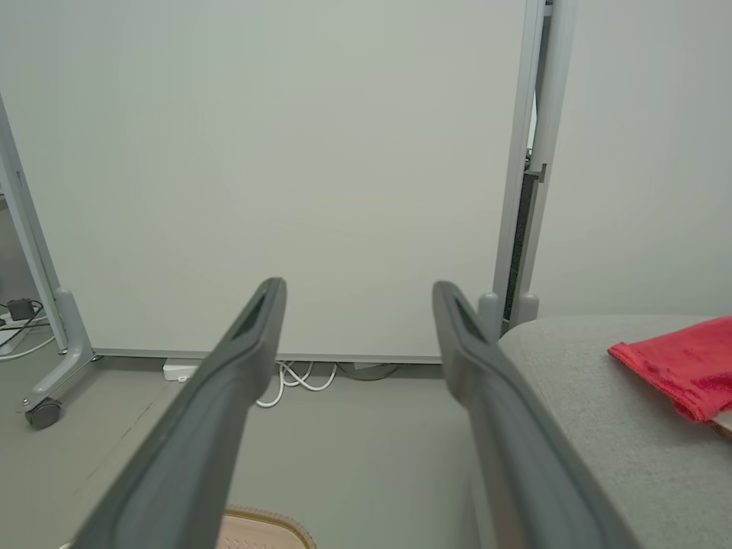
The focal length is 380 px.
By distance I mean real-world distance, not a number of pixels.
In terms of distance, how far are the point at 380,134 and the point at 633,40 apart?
42.8 cm

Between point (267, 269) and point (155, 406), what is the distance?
40.9 centimetres

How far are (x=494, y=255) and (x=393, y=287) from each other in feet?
0.697

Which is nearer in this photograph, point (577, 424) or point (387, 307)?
point (577, 424)

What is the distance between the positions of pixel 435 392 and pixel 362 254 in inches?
14.27

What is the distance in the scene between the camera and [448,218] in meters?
0.712

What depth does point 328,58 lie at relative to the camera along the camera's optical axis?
0.613m

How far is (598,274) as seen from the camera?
0.739 meters

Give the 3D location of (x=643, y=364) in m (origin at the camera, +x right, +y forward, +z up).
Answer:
(0.246, 0.326, -0.080)

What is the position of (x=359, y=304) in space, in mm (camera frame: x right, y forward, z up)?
(-14, 800, -64)

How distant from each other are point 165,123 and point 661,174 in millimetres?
902

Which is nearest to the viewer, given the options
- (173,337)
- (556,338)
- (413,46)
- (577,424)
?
(577,424)

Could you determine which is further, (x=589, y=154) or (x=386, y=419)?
(x=386, y=419)

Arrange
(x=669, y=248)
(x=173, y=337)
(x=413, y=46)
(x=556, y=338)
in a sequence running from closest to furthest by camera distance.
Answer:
(x=556, y=338) < (x=413, y=46) < (x=669, y=248) < (x=173, y=337)

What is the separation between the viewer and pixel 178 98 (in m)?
0.653

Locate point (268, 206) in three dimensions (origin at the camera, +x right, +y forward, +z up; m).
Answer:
(-0.191, 0.723, 0.133)

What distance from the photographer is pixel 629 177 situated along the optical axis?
2.156 ft

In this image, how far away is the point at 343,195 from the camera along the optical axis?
0.707 m

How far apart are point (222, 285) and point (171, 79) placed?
0.402 meters

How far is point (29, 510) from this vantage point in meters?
0.596

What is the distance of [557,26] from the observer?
0.575 metres

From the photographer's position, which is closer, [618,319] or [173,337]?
[618,319]

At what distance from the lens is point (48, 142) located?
0.700 m
